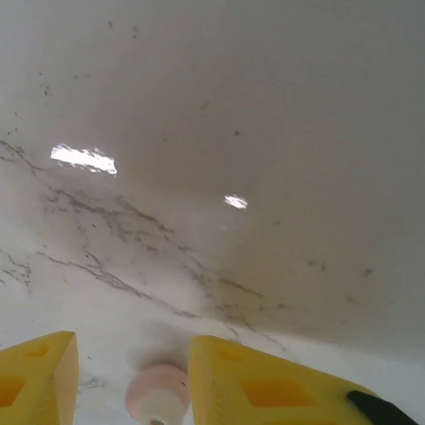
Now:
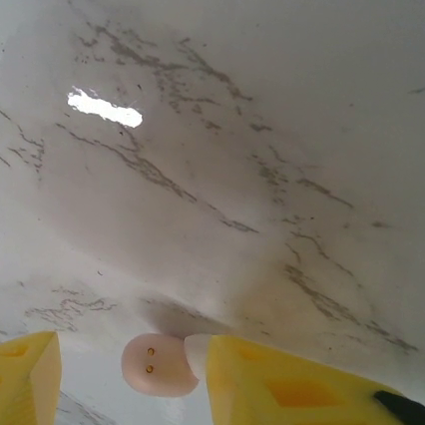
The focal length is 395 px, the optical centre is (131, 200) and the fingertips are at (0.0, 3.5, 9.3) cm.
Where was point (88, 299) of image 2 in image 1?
[84, 379]
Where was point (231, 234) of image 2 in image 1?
[183, 320]
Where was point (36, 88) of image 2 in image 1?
[18, 229]
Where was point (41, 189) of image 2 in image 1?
[31, 298]
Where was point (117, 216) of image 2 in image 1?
[95, 314]
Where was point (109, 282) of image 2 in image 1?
[98, 364]
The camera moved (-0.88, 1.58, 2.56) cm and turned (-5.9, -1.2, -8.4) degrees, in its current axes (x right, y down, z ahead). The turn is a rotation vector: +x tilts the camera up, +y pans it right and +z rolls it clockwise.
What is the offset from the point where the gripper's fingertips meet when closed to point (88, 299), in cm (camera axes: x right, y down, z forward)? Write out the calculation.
Match in image 1: (84, 379)
Lens distortion: small
Without the rotation = (84, 379) rotated by (5.9, 1.2, 8.4) degrees = (72, 324)
Shift in y = 324 − 299 = 25 px
Pixels from centre = 324 − 200 = 124 px
Depth = (focal length × move down − pixels from centre × move ahead) / shift = (395 × 1.58 − 124 × 2.56) / 25 = (624.1 − 317.44) / 25 = 306.66 / 25 = 12.3 cm
Right of the camera = (x − centre x) × depth / focal length = (88 − 131) × 12.3 / 395 = -1.3 cm
Down from the camera = (y − centre y) × depth / focal length = (299 − 200) × 12.3 / 395 = 3.1 cm
From the fingertips = (right, down, depth) − fingertips = (-1.3, 3.1, 12.3) − (0.0, 3.5, 9.3) = (-1.3, -0.4, 3.0) cm
If I closed now, would that point be between the fingertips? no
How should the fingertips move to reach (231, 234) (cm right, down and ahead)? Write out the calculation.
Match in image 1: (183, 320)
Lens distortion: small
Without the rotation = (183, 320) rotated by (5.9, 1.2, 8.4) degrees = (175, 284)
Shift in x = 175 − 231 = -56 px
Pixels from centre = 175 − 131 = 44 px
Depth = (focal length × move right − pixels from centre × move ahead) / shift = (395 × (-0.88) − 44 × 2.56) / (-56) = (-347.6 − 112.64) / (-56) = -460.24 / (-56) = 8.2 cm
Right of the camera = (x − centre x) × depth / focal length = (231 − 131) × 8.2 / 395 = 2.1 cm
Down from the camera = (y − centre y) × depth / focal length = (234 − 200) × 8.2 / 395 = 0.7 cm
From the fingertips = (right, down, depth) − fingertips = (2.1, 0.7, 8.2) − (0.0, 3.5, 9.3) = (2.1, -2.8, -1.1) cm
If I closed now, would that point be between the fingertips? no
